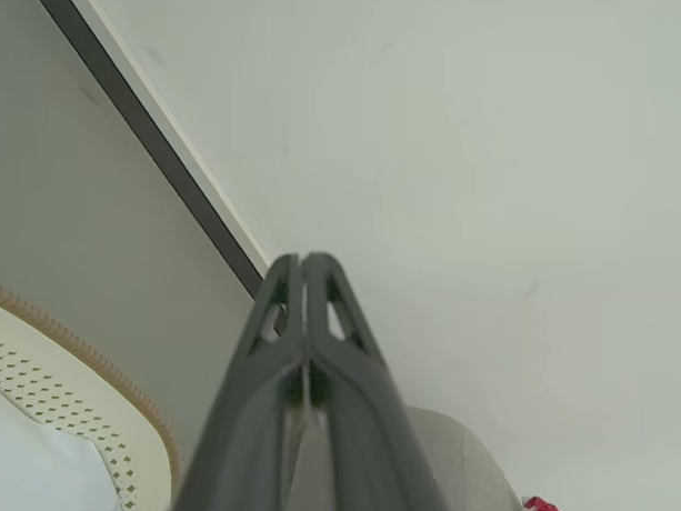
Query: What distance separates the surface at column 493, row 17 from the camera? Round it. Write numbers in words.
Result: Sixty-one centimetres.
Query: Which of the surface at column 476, row 2 and the surface at column 244, row 90 is the camera farther from?
Result: The surface at column 244, row 90.
Query: Which one is more in the foreground, the surface at column 429, row 78 or the surface at column 210, row 258?
Result: The surface at column 429, row 78.
Query: Determine whether the surface at column 411, row 112 is positioned at a distance of less than 40 centimetres from the camera.
Result: No.
Query: What distance separates the surface at column 9, row 8 from the camera? Round it. Write numbers in words.
Result: Sixty centimetres.
Query: what is distance between the surface at column 9, row 8 and the surface at column 411, row 112
Round it. Write numbers in words.
Result: Fifty-one centimetres.
Query: Give the 3D distance separating the surface at column 210, row 258 and the surface at column 244, row 90. Round it. Write numbers in words.
Result: Twenty-nine centimetres.
